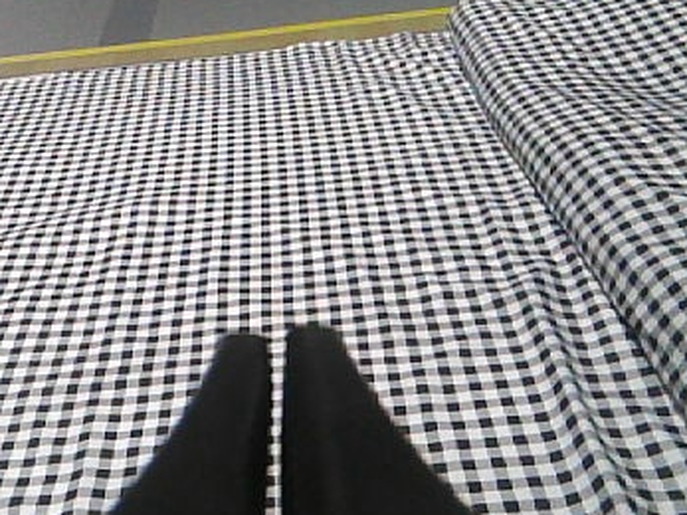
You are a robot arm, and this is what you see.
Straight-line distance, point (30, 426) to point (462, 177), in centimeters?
52 cm.

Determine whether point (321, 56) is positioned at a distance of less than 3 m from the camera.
Yes.

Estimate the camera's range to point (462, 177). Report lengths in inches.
42 in.

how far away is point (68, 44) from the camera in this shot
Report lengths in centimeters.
304 cm.

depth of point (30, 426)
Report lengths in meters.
0.80 m.

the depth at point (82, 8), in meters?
3.33 m.

